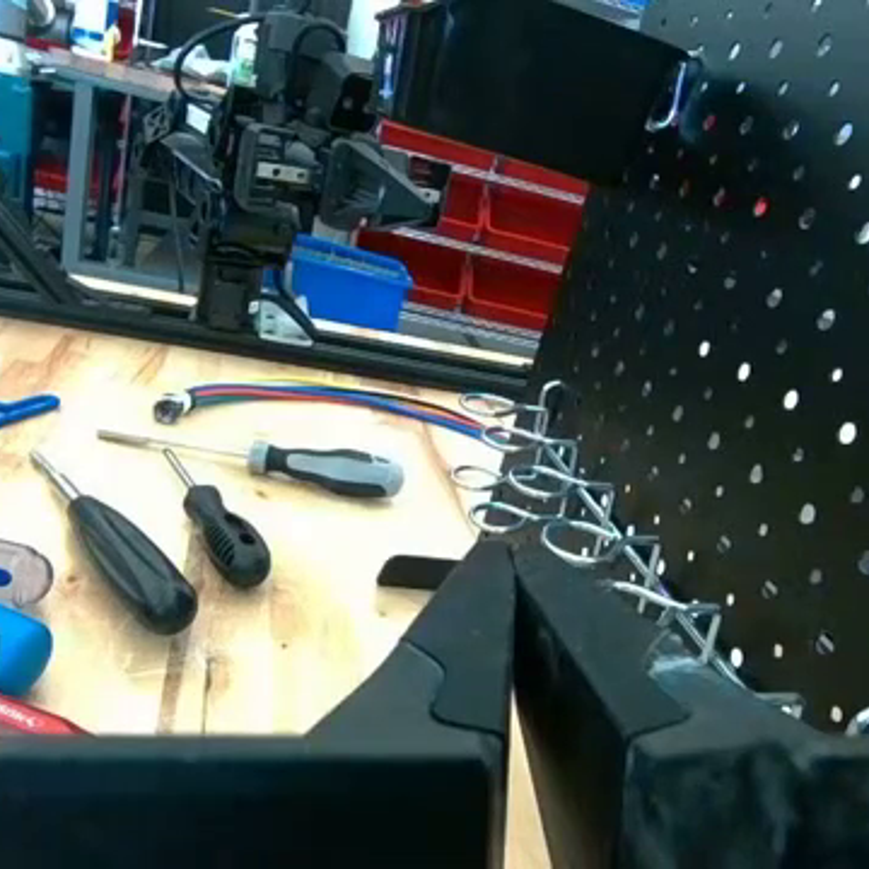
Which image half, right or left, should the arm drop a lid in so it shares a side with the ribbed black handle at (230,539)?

left

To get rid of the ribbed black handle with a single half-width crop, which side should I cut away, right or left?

left

